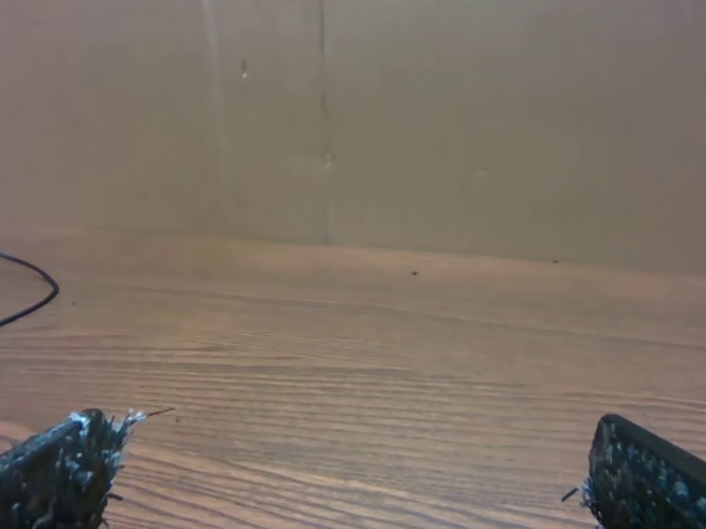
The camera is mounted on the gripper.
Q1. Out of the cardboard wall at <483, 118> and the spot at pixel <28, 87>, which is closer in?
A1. the cardboard wall at <483, 118>

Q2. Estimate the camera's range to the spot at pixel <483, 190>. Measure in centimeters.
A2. 58.3 cm

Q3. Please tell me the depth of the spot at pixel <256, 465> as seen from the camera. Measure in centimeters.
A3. 32.0 cm

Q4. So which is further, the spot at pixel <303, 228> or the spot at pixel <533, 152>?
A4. the spot at pixel <303, 228>

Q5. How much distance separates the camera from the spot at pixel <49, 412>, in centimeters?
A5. 36.8 cm

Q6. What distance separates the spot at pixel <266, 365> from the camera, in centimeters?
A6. 41.7 cm

